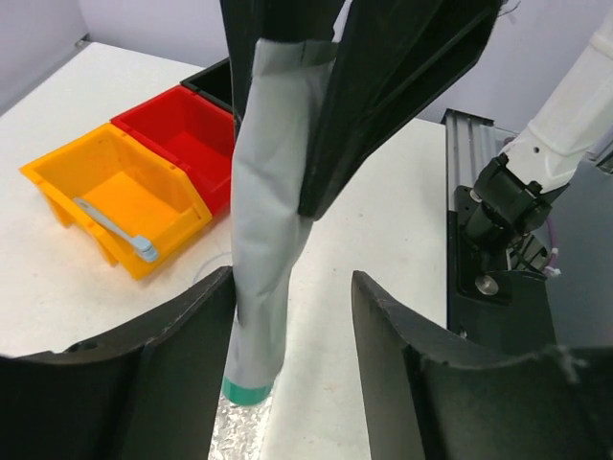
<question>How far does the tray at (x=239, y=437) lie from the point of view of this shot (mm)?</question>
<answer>~357 mm</answer>
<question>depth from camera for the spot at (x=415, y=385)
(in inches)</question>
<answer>~2.4 in</answer>
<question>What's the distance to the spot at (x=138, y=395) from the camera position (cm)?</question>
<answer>~6.5 cm</answer>
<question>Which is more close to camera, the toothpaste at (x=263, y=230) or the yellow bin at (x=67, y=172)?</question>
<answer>the toothpaste</answer>
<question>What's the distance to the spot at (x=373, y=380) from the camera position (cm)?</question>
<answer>~9.6 cm</answer>
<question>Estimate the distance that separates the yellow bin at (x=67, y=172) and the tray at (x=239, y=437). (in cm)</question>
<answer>~37.3 cm</answer>
